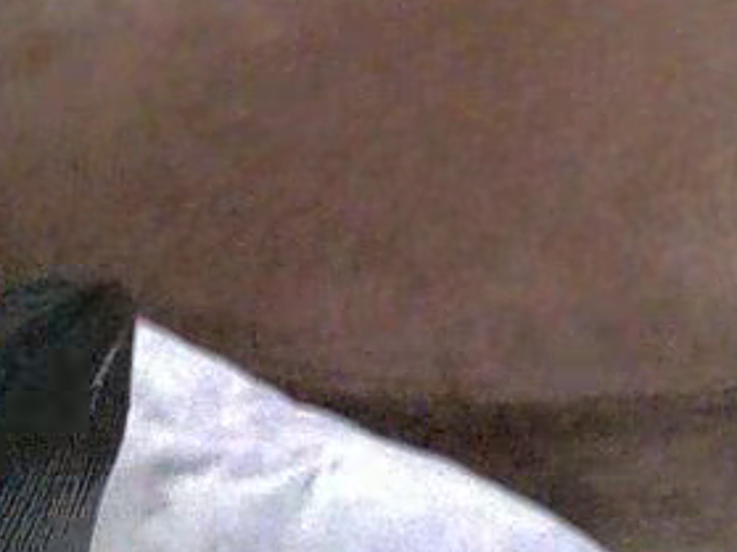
Q: Camera distance of the spot at 270,315 in cm? Return JSON.
A: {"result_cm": 34.8}
Q: How far from the camera would you say the spot at 447,276 is in cm? Return JSON.
A: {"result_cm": 34.2}
Q: What's the depth to the spot at 167,278 in cm? Return JSON.
A: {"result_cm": 35.9}
Q: please estimate depth for the spot at 210,120
Give it in cm. Return JSON.
A: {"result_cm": 38.5}
Q: If I'm looking through this camera, how far away is the spot at 180,207 in cm? Return JSON.
A: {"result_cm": 36.8}
Q: What's the as-the-crow-flies distance from the spot at 447,276 to the spot at 270,315 in cm? Return JSON.
A: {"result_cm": 5.8}
Q: Along the viewing direction, how far away is the spot at 262,117 in cm? Return JSON.
A: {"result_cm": 38.0}
